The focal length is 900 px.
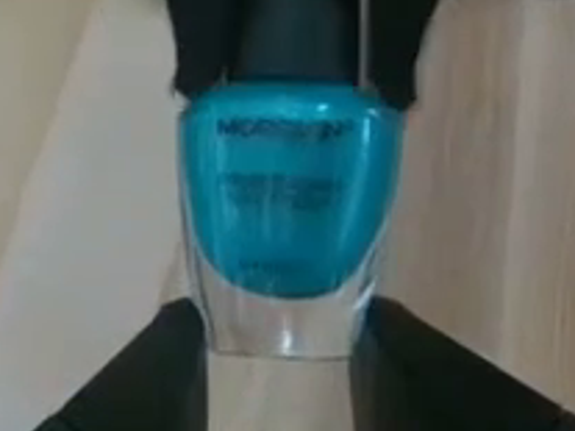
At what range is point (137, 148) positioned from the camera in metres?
0.254

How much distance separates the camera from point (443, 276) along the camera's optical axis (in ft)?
0.811

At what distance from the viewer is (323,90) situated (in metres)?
0.105

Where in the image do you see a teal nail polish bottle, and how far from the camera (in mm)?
(284,193), 104 mm

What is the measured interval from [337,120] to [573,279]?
0.165 meters

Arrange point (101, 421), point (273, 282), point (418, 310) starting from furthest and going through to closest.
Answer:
1. point (418, 310)
2. point (273, 282)
3. point (101, 421)

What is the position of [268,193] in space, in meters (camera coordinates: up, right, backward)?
(0.003, -0.003, -0.104)

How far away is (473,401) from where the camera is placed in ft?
0.260

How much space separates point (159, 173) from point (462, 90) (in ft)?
0.311

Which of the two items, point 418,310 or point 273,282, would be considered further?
point 418,310

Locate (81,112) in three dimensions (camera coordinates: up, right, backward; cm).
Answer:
(3.0, -6.0, -25.7)

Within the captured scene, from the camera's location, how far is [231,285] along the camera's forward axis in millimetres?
106

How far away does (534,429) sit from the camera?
2.91 inches

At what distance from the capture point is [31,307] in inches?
9.06

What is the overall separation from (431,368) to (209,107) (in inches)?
1.59

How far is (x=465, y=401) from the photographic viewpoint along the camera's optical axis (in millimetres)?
79

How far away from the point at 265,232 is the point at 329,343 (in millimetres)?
16
